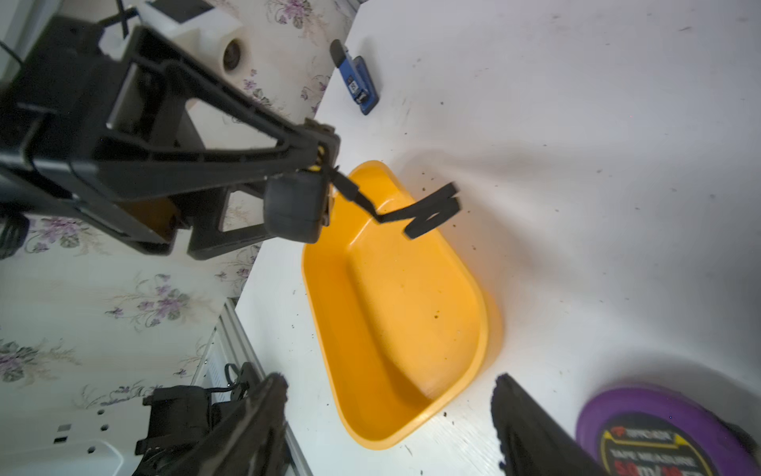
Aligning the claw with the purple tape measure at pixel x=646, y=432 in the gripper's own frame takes 13.5 cm right and 5.7 cm down.
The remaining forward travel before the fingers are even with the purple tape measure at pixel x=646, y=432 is 1.9 cm.
